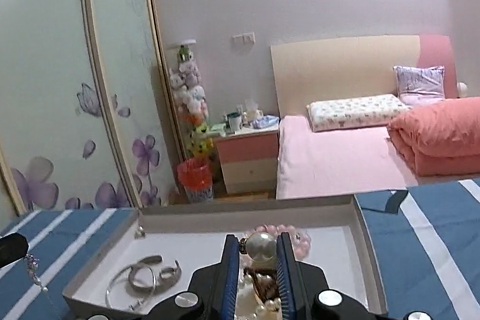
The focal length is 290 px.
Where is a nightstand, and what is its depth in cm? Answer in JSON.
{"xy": [249, 154], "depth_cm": 204.1}
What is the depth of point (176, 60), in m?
2.076
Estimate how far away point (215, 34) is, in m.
2.078
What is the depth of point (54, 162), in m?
1.083
